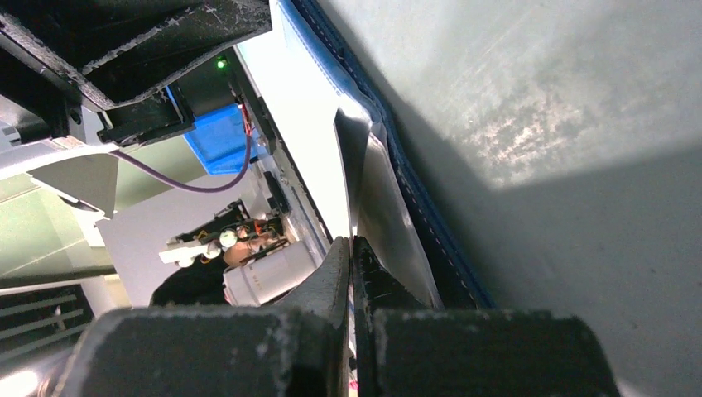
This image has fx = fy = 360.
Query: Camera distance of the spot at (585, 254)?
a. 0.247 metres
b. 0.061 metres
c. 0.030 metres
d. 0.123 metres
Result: b
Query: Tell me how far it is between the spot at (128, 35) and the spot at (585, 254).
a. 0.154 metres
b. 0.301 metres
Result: a
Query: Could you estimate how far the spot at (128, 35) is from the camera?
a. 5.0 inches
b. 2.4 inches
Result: a
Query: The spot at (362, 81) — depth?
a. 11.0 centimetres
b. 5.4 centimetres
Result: a
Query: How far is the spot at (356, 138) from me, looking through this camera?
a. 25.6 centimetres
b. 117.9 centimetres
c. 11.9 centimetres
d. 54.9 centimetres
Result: c
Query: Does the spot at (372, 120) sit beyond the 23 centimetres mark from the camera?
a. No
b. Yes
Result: a
